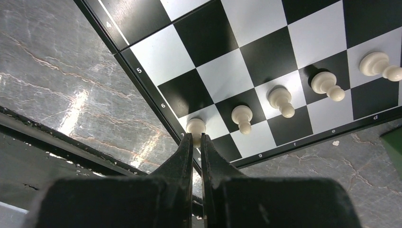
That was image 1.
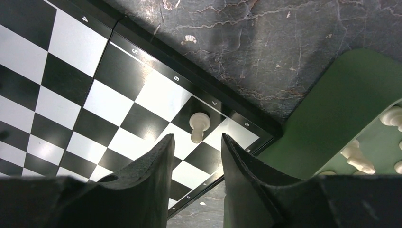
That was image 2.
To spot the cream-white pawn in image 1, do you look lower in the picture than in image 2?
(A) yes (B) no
(B) no
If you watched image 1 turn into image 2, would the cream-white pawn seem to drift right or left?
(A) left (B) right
(A) left
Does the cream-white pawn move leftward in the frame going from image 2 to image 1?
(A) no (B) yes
(A) no
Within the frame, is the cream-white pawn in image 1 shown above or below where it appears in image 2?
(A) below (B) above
(B) above
